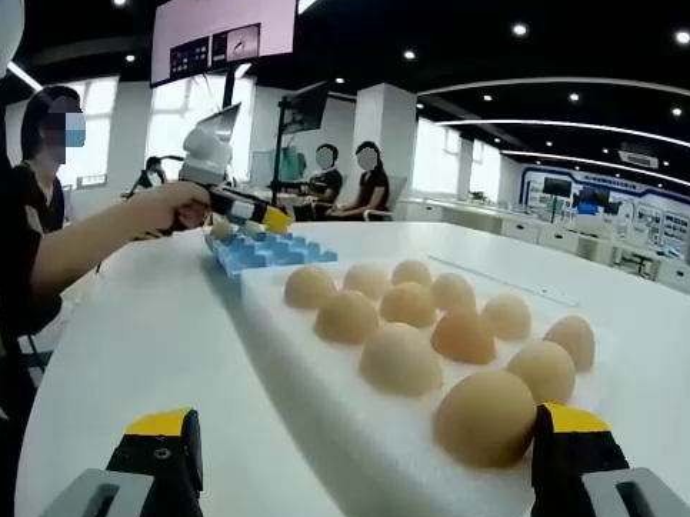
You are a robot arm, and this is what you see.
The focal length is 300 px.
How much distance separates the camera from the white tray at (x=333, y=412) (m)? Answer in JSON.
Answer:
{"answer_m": 0.120}
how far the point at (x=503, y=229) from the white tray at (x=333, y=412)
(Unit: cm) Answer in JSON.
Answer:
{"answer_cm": 295.2}
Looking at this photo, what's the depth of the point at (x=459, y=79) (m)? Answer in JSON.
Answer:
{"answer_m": 3.628}
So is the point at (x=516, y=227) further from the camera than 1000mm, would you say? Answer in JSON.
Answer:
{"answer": true}
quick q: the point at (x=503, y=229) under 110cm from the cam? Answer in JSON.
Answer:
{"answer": false}
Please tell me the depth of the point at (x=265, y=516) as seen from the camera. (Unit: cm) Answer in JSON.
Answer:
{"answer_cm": 8.4}
